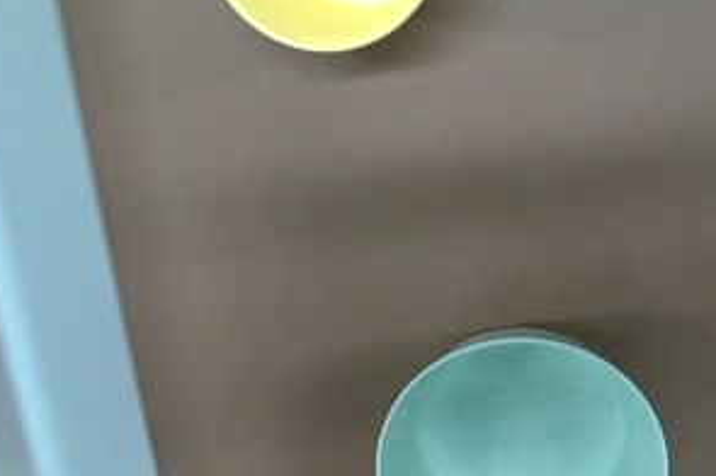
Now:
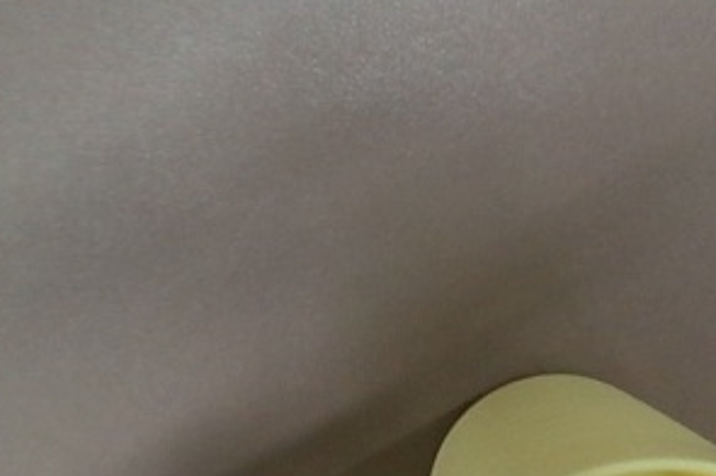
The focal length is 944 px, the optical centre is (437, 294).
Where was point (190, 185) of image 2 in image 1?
out of view
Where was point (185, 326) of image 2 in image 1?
out of view
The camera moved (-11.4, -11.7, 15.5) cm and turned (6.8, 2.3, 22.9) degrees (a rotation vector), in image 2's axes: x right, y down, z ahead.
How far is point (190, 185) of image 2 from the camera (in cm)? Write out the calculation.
Same point in image 1: out of view, so can't triangulate
Estimated depth ≈ 20.6 cm
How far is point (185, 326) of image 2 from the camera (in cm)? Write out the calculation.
Same point in image 1: out of view, so can't triangulate
Estimated depth ≈ 21.2 cm
